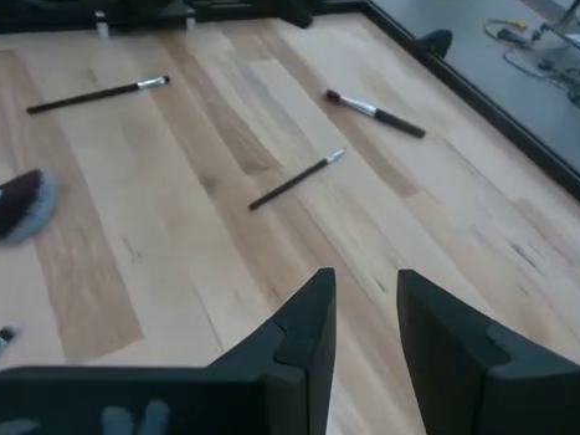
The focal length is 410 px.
Measured horizontally, which side edge of the photo is a shorter distance from the thin brush @ x=97, y=96: left or right?
A) left
B) right
Answer:
A
With x growing to the right, is centre_x minus the thin brush @ x=97, y=96's x greater than zero?
A) yes
B) no
Answer:
A
If you cut the picture in two and binned the half with the fan-headed brush @ x=10, y=199, which half, right or left, did you bin?
A) left
B) right
Answer:
A
